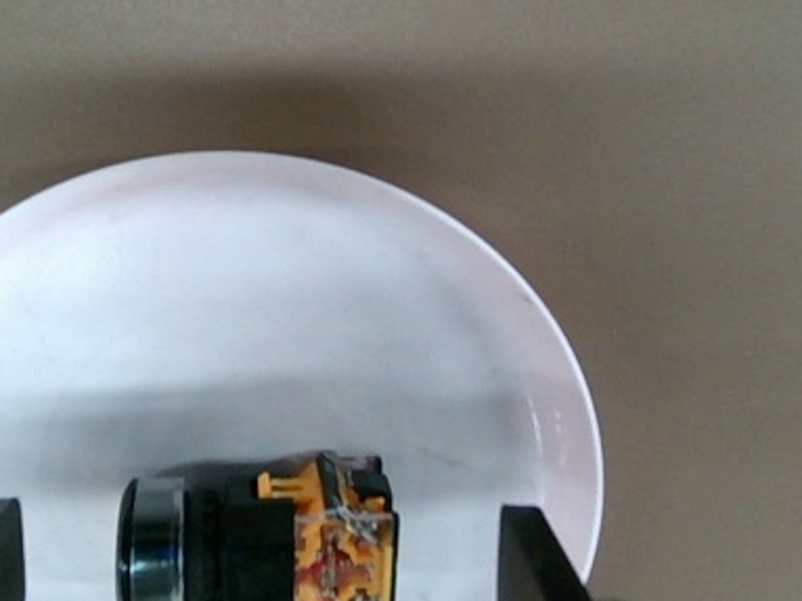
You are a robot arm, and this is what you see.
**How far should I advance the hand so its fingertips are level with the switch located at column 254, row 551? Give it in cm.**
2.4 cm

